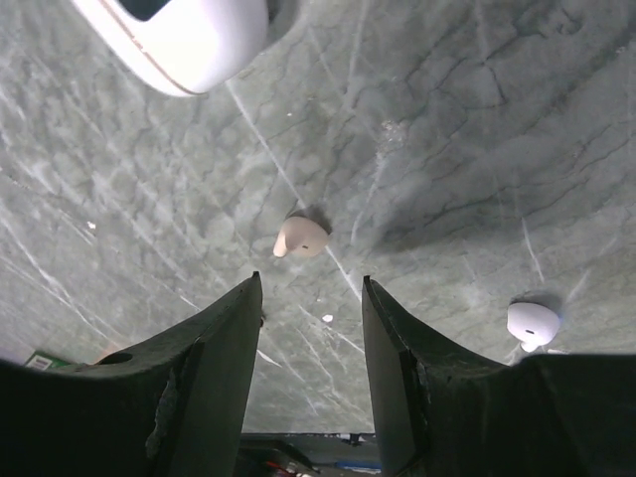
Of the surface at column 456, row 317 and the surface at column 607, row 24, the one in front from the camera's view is the surface at column 607, row 24.
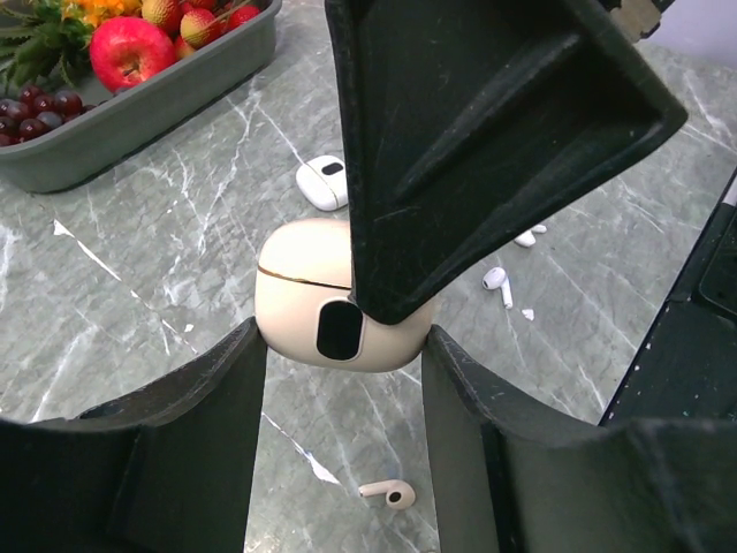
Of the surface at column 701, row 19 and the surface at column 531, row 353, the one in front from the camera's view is the surface at column 531, row 353.
